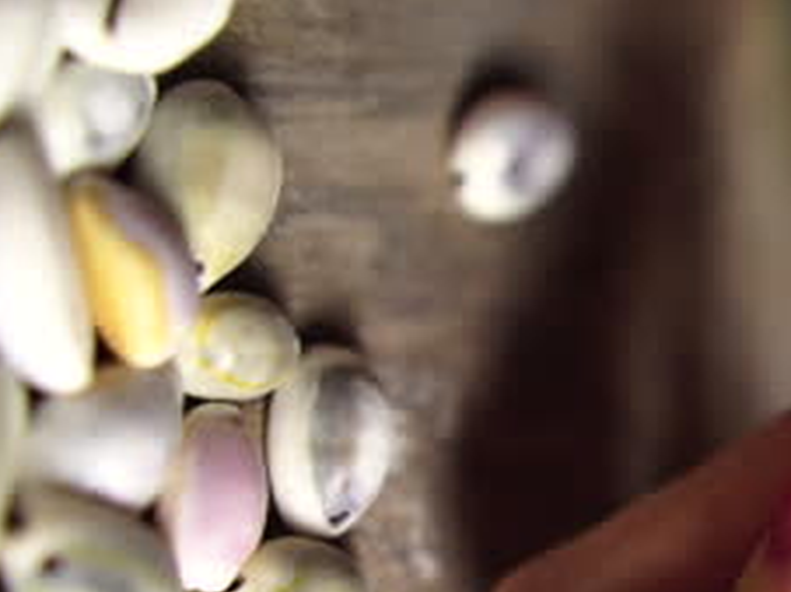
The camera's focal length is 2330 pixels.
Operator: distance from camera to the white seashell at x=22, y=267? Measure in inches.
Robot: 8.6in.
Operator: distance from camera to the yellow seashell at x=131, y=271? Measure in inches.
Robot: 9.0in.
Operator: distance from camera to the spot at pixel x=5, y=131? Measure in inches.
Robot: 8.6in.
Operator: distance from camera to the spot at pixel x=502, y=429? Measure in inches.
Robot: 11.8in.
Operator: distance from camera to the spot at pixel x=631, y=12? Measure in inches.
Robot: 13.3in.
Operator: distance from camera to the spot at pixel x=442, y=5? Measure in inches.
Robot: 11.6in.
